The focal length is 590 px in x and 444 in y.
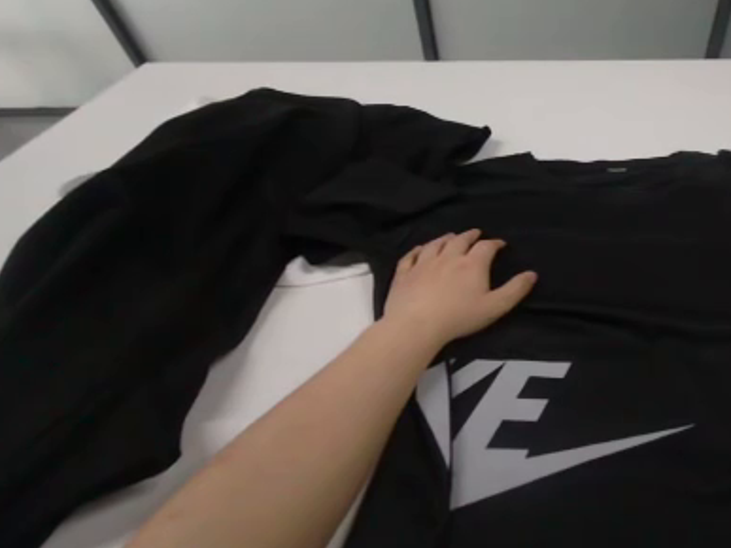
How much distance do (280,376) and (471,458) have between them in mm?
164

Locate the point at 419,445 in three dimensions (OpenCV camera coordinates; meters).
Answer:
(0.038, 0.139, 0.394)

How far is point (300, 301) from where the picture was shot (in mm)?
533

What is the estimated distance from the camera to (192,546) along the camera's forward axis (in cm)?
33.1

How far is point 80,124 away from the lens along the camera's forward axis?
86.3 cm

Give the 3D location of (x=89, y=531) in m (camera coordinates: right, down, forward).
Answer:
(-0.139, 0.184, 0.419)

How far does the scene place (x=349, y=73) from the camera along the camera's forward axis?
871 mm

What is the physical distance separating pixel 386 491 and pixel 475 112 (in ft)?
1.82

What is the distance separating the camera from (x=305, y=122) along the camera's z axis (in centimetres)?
70.9

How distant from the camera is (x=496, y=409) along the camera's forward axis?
410 millimetres

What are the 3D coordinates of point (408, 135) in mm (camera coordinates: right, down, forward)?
(50, -217, 688)

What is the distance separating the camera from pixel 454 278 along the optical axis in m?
0.46

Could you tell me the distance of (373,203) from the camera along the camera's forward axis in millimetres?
581

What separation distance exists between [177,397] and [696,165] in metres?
0.54

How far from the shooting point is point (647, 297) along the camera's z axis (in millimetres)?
437
